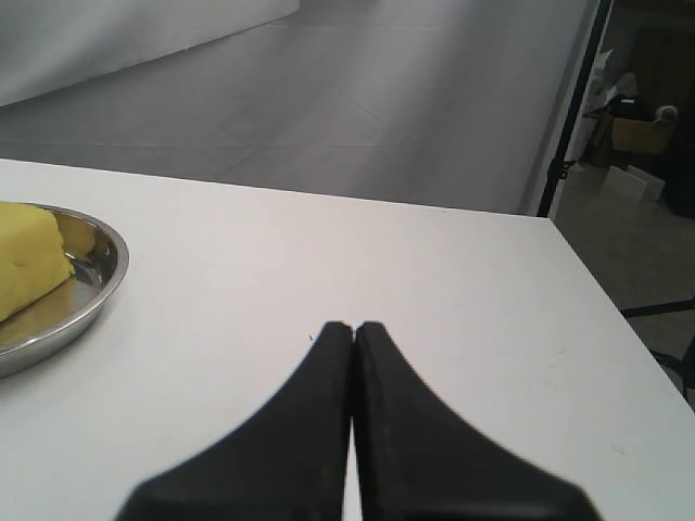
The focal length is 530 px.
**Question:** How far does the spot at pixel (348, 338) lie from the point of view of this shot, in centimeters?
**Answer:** 10.9

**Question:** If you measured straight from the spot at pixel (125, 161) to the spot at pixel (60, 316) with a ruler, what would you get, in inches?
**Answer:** 28.5

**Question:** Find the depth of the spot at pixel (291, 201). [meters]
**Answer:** 0.652

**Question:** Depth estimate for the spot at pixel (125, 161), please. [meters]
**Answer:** 1.051

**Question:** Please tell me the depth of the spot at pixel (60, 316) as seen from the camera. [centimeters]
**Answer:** 39.4

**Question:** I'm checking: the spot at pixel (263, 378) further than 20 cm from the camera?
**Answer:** Yes.

